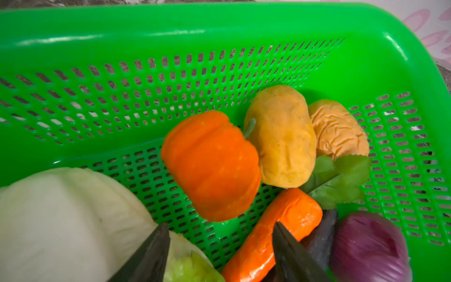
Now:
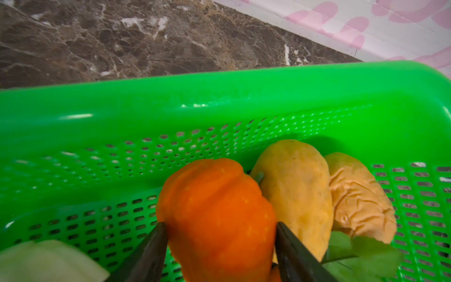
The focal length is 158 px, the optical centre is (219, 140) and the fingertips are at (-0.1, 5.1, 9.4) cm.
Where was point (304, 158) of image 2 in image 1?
[283, 94]
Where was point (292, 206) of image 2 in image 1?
[277, 130]
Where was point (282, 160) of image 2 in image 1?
[265, 99]
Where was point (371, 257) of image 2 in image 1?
[349, 171]
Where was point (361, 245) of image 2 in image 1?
[341, 163]
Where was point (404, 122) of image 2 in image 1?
[366, 60]
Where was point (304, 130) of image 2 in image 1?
[287, 77]
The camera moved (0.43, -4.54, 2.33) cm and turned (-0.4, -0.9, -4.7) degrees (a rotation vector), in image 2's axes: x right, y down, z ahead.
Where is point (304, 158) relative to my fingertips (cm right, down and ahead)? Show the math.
In image 1: (283, 94)
Lens distortion: small, but non-square pixels can throw off triangulation
Depth by eye ≈ 11.4 cm
Right of the camera = (x − centre x) × depth / focal length = (304 − 219) × 11.4 / 158 = 6.1 cm
Down from the camera = (y − centre y) × depth / focal length = (158 − 140) × 11.4 / 158 = 1.3 cm
From the fingertips = (right, down, depth) − fingertips = (6.1, 1.3, 11.4) − (-0.1, 5.1, 9.4) = (6.2, -3.8, 2.0) cm
Between the fingers? no
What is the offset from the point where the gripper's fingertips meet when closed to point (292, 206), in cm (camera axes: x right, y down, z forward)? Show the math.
In image 1: (277, 130)
Lens distortion: small
Without the rotation = (277, 130) rotated by (0.4, 0.9, 4.7) degrees = (281, 134)
Disparity in y = 134 − 206 = -72 px
Pixels from centre = 134 − 140 = -6 px
Depth = (focal length × move down − pixels from centre × move ahead) / disparity = (158 × (-4.54) − (-6) × 2.33) / (-72) = (-717.32 − (-13.98)) / (-72) = -703.34 / (-72) = 9.8 cm
Right of the camera ≈ 4.5 cm
Down from the camera ≈ 3.8 cm
From the fingertips = (right, down, depth) − fingertips = (4.5, 3.8, 9.8) − (-0.1, 5.1, 9.4) = (4.6, -1.3, 0.4) cm
Between the fingers? maybe
